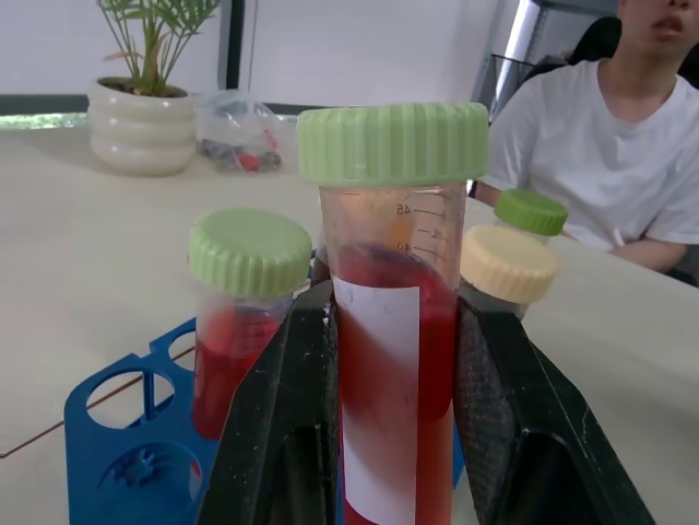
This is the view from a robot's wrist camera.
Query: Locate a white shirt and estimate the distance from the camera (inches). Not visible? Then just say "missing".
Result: (613, 143), 33.0 inches
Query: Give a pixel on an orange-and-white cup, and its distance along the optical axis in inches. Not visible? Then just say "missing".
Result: missing
